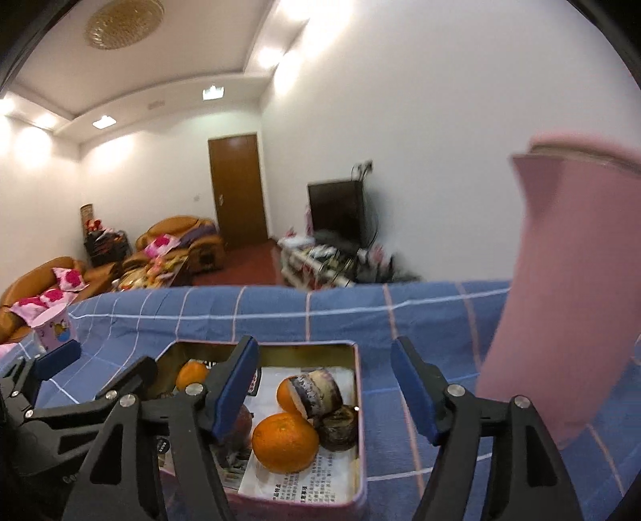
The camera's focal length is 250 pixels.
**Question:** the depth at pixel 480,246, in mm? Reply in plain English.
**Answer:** The camera is separated from pixel 480,246 by 907 mm.

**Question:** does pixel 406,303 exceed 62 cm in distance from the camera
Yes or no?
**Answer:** no

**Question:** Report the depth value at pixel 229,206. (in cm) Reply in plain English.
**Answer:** The depth of pixel 229,206 is 400 cm.

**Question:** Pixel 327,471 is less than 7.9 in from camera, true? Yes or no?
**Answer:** yes

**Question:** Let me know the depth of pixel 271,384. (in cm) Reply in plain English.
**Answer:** From where the picture was taken, pixel 271,384 is about 22 cm away.

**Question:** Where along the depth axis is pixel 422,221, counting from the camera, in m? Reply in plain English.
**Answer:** From where the picture was taken, pixel 422,221 is about 1.21 m away.

